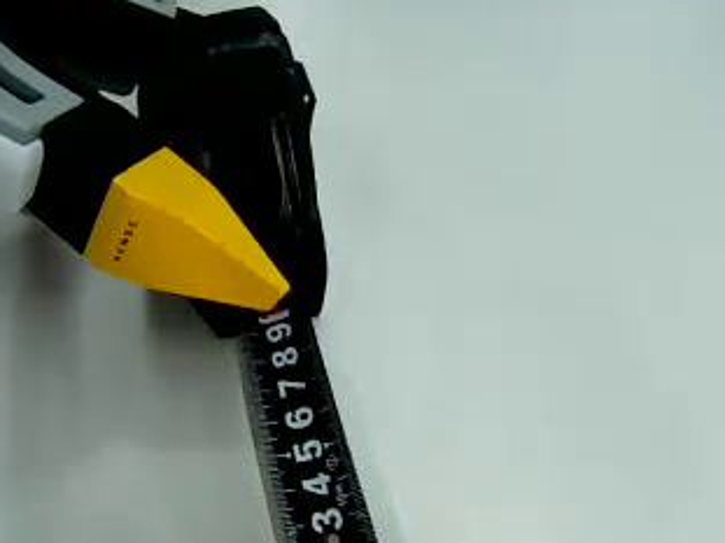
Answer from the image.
For this image, is the point at x=560, y=131 less than 0.13 metres away from the camera?
no

Tell which is farther away: the point at x=12, y=348 or the black numbered blade near x=304, y=457. Answer in a sentence.
The point at x=12, y=348, it's more distant.

What's the depth of the point at x=681, y=1 in this frame? Round it. Tell me briefly.
0.39 metres.

